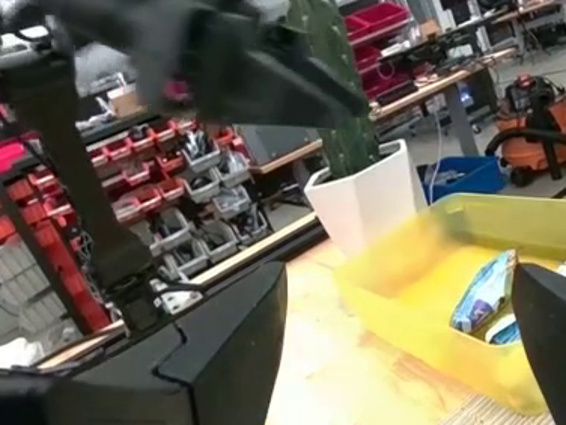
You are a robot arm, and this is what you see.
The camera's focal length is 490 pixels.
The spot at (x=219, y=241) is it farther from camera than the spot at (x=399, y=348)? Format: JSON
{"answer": true}
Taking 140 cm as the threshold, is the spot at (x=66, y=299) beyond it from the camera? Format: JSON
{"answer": true}
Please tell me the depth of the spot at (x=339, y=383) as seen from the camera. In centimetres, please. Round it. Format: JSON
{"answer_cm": 44}
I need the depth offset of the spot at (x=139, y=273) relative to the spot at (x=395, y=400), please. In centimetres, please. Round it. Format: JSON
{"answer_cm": 34}
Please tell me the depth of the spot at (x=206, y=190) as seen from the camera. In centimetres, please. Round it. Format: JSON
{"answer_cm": 232}
